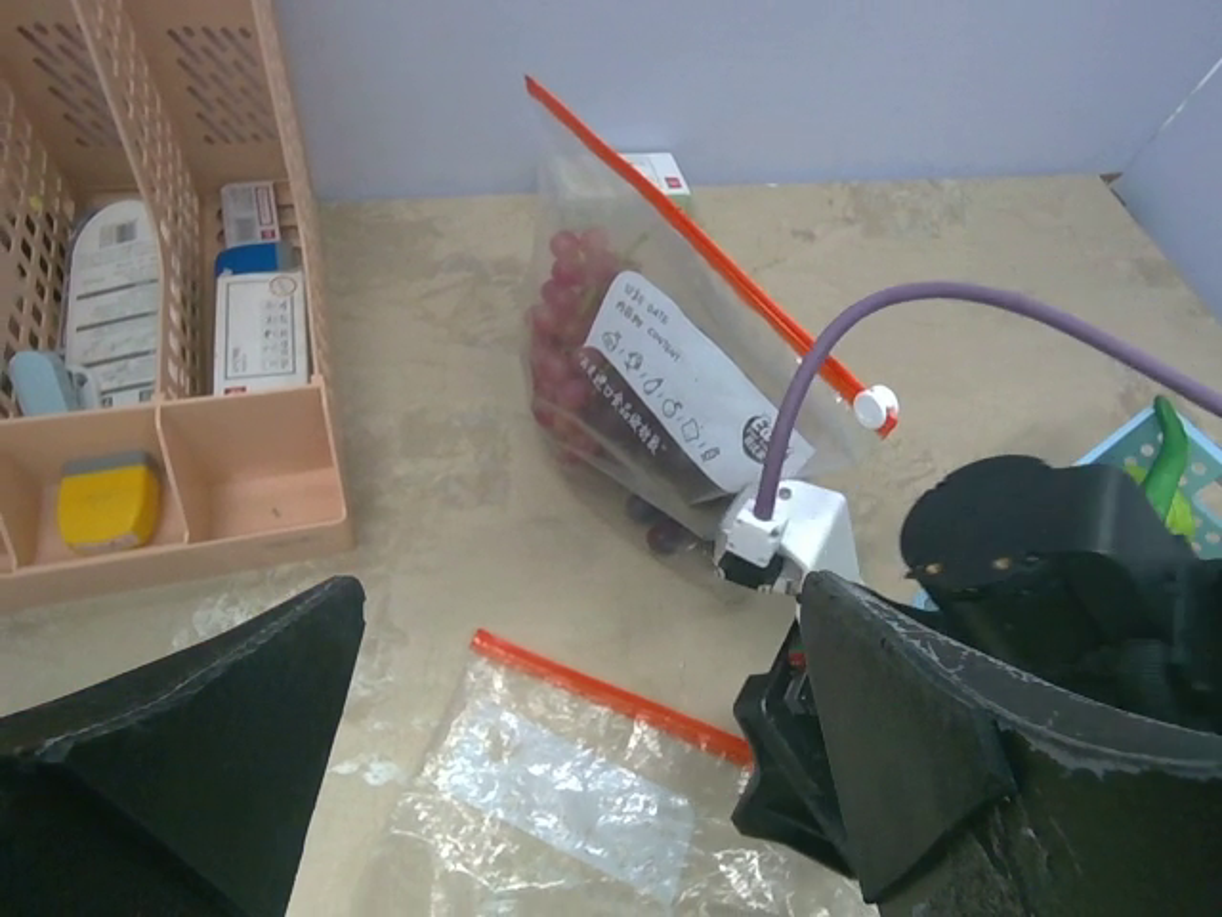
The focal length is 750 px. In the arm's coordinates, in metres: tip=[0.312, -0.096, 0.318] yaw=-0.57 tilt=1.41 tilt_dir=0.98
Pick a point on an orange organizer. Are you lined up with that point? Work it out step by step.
Orange organizer: at (172, 270)
Where the gripper would land if it went straight down: (507, 815)
Offset right in the image ≈ -0.230 m
Offset up in the image ≈ 0.283 m
Image right, in the arm's axes = (cos(yaw), sin(yaw)) = (cos(-0.57), sin(-0.57)) = (0.842, -0.540)
Image up, in the arm's axes = (-sin(yaw), cos(yaw)) = (0.540, 0.842)
Move = offset right * image right + offset up * image up = -0.230 * (0.842, -0.540) + 0.283 * (0.540, 0.842) = (-0.041, 0.362) m
Target = tip + move = (0.312, -0.096) + (-0.041, 0.362) = (0.271, 0.266) m
Distance to move = sqrt((-0.041)^2 + 0.362^2) = 0.364 m
Lined up (within 0.02 m)? 0.364 >= 0.02, so no
